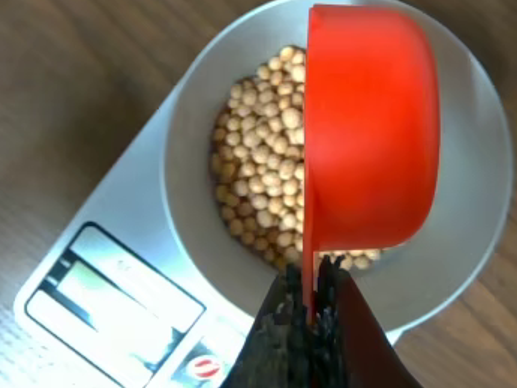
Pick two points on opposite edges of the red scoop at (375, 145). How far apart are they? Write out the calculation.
Real size: about 2.7 cm
Edges: (306, 145), (439, 146)
Size in the image = sqrt((439 - 306)^2 + (146 - 145)^2) = 133 px
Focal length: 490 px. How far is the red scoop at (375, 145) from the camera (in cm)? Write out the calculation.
Distance from the camera = focal length * real size / size in the image = 490 * 2.7 / 133 = 9.9 cm
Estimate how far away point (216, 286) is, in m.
0.161
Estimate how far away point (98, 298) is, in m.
0.221
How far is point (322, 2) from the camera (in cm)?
16.8
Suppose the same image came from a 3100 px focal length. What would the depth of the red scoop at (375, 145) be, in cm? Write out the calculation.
Distance from the camera = focal length * real size / size in the image = 3100 * 2.7 / 133 = 62.9 cm
